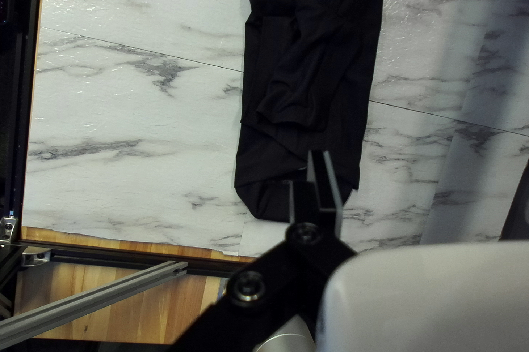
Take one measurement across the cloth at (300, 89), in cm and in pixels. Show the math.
Physical size ≈ 18.8 cm
Edge pixels: (243, 87), (369, 92)
Apparent size = √((369 - 243)² + (92 - 87)²) = 126 px
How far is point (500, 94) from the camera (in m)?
0.617
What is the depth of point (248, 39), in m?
0.511
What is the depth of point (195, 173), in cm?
55.5
